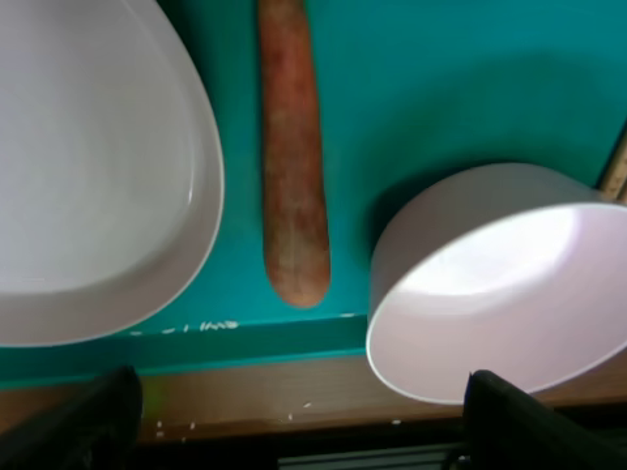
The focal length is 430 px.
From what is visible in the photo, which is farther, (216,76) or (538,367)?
(538,367)

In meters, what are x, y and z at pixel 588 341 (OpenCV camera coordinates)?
(0.131, 0.051, 0.204)

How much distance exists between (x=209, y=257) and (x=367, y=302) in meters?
0.086

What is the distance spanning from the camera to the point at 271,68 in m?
0.128

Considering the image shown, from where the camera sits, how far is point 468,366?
0.700ft

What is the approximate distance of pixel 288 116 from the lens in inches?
5.26

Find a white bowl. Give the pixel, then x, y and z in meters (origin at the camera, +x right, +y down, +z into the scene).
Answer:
[527, 282], at (0.110, 0.025, 0.220)

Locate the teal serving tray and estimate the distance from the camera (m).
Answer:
(459, 78), 0.150 m

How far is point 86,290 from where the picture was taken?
19.0cm

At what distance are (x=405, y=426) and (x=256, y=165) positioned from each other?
252 mm

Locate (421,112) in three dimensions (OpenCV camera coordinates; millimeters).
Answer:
(40, -45, 157)

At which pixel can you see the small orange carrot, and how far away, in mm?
[293,144], 138 mm

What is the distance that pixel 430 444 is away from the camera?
31.7 centimetres

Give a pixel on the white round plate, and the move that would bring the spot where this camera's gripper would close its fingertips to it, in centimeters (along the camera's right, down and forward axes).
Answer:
[29, 170], offset (-10.1, -5.8, 5.7)

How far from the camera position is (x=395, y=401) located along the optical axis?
0.984 ft

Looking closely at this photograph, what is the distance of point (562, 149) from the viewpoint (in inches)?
6.84

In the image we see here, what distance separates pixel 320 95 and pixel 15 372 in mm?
212

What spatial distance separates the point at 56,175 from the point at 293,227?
0.090 meters

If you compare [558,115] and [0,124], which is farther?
[558,115]

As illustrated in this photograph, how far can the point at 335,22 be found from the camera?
0.135 metres
